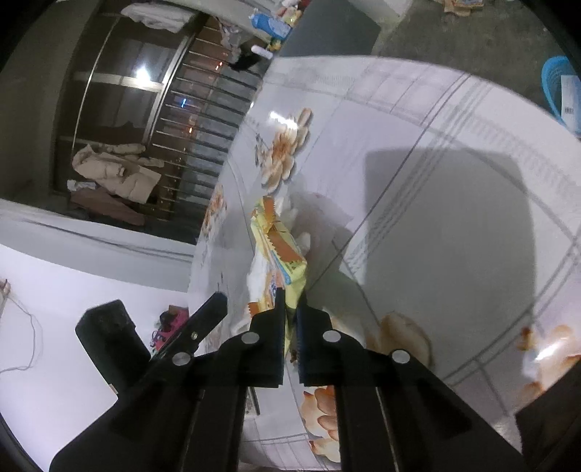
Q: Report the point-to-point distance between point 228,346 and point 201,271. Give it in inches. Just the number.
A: 20
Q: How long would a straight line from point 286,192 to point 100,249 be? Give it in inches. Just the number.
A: 63
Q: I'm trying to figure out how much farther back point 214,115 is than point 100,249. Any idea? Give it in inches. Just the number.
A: 34
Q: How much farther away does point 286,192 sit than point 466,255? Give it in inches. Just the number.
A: 6
